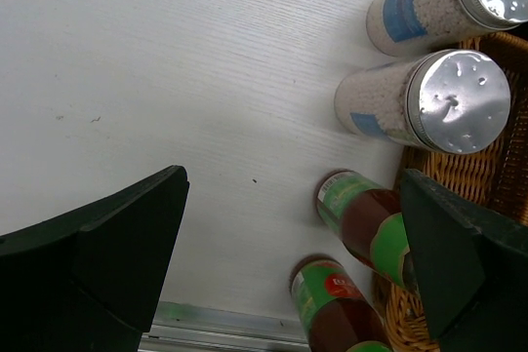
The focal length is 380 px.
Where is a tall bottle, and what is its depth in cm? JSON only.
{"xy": [344, 329], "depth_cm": 24.2}
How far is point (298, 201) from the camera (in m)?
0.342
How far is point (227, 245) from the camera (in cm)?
33.2
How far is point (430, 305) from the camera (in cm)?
11.2
